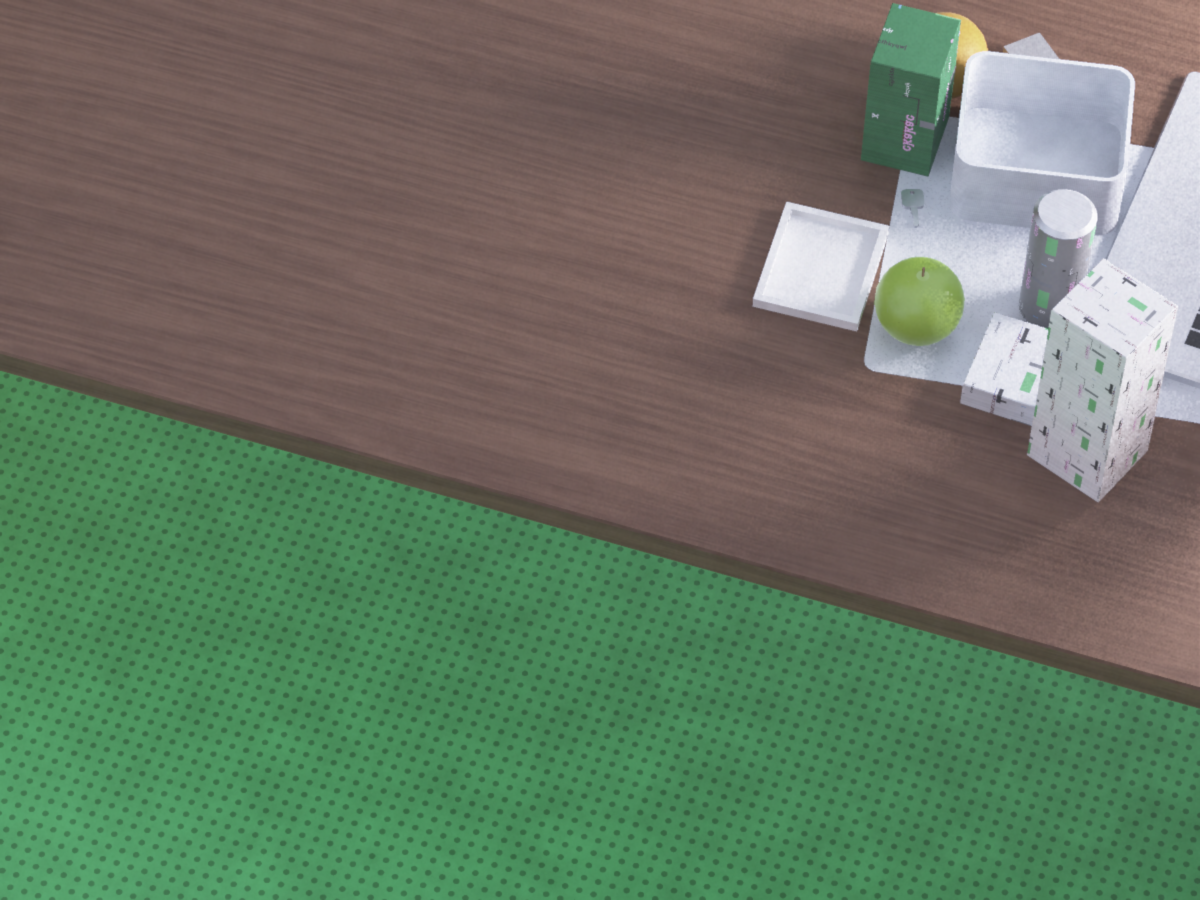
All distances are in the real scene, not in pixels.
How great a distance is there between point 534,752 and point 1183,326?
2.936 ft

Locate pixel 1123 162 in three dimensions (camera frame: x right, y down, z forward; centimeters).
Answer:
(44.9, -24.6, 348.2)

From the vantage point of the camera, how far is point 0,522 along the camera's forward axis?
13.691 feet

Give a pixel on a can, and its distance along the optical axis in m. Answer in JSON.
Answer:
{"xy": [1056, 252], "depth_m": 3.371}

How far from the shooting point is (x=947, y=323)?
341.2 centimetres

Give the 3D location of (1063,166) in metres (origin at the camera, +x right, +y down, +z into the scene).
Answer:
(0.407, -0.249, 3.564)

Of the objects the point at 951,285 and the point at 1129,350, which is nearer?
the point at 1129,350

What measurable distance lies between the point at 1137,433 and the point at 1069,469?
0.210 ft

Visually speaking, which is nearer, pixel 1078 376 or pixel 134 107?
pixel 1078 376

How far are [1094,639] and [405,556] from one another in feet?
3.473

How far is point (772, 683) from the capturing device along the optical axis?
407.1 centimetres

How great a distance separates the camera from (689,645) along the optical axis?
13.439ft

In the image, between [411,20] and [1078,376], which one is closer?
[1078,376]

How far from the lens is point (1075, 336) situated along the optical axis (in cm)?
322.6

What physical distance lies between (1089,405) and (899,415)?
196mm

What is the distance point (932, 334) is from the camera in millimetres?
3413

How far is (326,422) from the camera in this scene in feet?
11.151

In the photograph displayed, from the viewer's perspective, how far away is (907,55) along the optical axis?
3.466 metres
